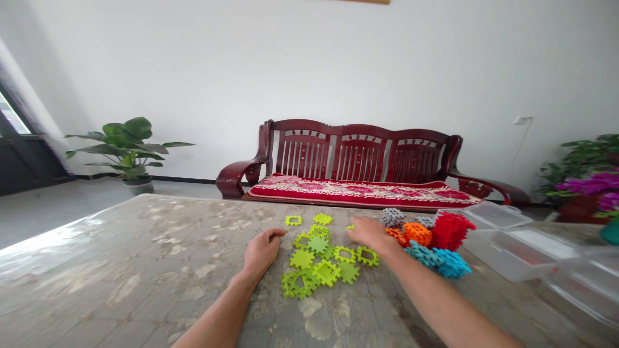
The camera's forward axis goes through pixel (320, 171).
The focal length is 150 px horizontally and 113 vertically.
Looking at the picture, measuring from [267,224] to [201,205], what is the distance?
0.287 meters

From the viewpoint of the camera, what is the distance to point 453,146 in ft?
4.379

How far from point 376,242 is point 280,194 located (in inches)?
27.31

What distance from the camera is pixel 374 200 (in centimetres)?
93.3

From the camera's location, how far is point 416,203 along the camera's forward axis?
961 millimetres

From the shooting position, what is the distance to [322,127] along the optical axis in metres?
1.277

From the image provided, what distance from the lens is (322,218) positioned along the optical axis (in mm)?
529

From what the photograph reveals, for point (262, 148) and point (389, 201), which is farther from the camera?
point (262, 148)

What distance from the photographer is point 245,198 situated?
88.4 centimetres

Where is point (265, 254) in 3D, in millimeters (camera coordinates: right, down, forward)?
(-114, 227, 313)

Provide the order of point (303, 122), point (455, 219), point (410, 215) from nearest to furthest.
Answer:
point (455, 219)
point (410, 215)
point (303, 122)

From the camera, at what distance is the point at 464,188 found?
4.039 feet

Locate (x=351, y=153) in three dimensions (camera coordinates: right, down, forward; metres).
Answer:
(0.271, -0.223, 1.352)

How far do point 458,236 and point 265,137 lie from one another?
134.1cm

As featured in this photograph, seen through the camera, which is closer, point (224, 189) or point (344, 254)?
point (344, 254)

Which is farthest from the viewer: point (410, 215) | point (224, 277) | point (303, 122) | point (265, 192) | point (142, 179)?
point (142, 179)

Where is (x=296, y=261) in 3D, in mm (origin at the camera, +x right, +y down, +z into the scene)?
(-58, 274, 350)

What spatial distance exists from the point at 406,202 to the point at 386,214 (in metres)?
0.594

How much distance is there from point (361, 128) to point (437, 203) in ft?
3.019

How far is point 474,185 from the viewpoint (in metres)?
1.156

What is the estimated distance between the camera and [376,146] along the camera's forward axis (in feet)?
4.401

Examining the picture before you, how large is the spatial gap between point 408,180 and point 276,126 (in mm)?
1355

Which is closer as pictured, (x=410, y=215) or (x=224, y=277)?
(x=224, y=277)
